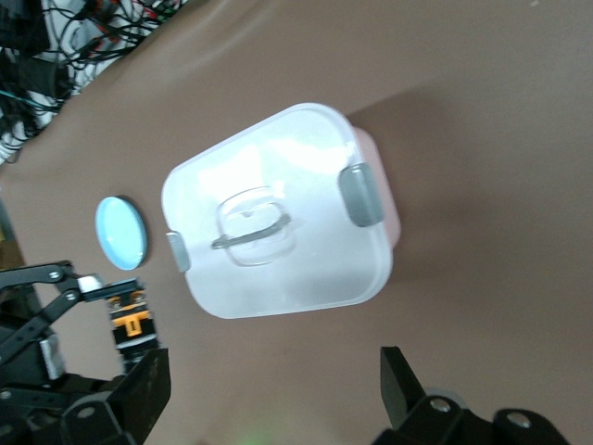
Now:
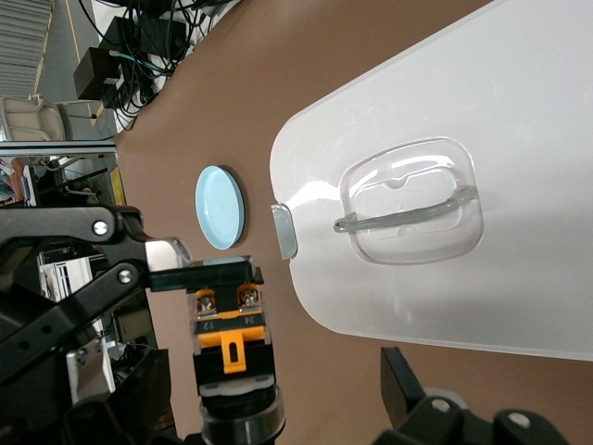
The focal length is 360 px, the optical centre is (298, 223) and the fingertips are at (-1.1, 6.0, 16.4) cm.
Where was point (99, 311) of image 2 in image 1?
[58, 316]
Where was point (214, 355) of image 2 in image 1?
[123, 329]
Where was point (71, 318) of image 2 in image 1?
[44, 321]
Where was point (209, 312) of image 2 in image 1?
[118, 308]
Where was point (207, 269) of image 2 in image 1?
[114, 287]
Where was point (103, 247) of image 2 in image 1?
[55, 284]
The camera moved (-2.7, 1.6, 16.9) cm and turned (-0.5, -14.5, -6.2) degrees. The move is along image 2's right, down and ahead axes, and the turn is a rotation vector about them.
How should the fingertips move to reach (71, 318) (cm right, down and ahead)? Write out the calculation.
In image 1: (44, 321)
Lens distortion: small
Corrected for the turn = (44, 321) rotated by (0.5, 14.5, 6.2) degrees = (155, 285)
Parallax in x = 155 - 71 = 84 px
Pixels from centre = 155 - 298 = -143 px
Depth = (focal length * move right - pixels from centre * move ahead) / parallax = (360 * (-2.7) - (-143) * 16.9) / 84 = (-972 - (-2416.7)) / 84 = 1444.7 / 84 = 17.2 cm
Right of the camera ≈ -11.0 cm
Down from the camera ≈ 4.6 cm
Offset = (right, down, depth) - fingertips = (-11.0, 4.6, 17.2) - (-1.1, 6.0, 16.4) = (-9.9, -1.4, 0.8) cm
If I closed now, would that point be between the fingertips? no
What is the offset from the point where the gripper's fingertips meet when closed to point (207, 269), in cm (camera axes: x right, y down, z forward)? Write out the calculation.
In image 1: (114, 287)
Lens distortion: too large to triangulate
Estimated depth ≈ 17.4 cm
Right of the camera = (x - centre x) * depth / focal length = (207 - 298) * 17.4 / 360 = -4.4 cm
Down from the camera = (y - centre y) * depth / focal length = (269 - 223) * 17.4 / 360 = 2.2 cm
Offset = (right, down, depth) - fingertips = (-4.4, 2.2, 17.4) - (-1.1, 6.0, 16.4) = (-3.3, -3.8, 1.0) cm
If I closed now, would that point be between the fingertips? no
